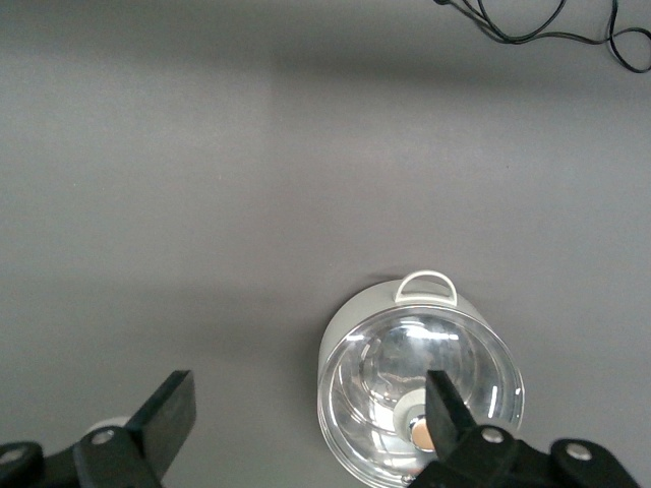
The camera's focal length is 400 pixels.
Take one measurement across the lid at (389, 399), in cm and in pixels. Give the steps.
Physical size ≈ 23.4 cm
Endpoints: (323, 433), (502, 342)
Size in pixels = √((502 − 323)² + (433 − 342)²) = 201 px
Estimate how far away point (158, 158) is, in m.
0.553
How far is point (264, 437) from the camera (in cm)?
61.1
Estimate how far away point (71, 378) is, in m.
0.601
